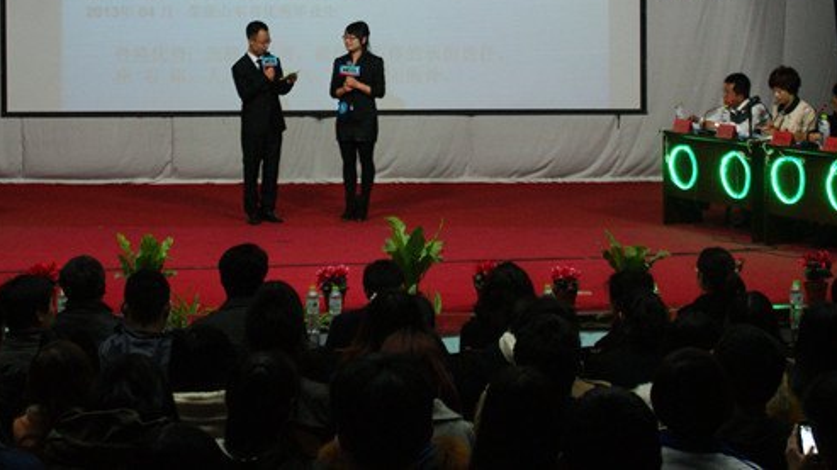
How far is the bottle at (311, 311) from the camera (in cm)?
940.0
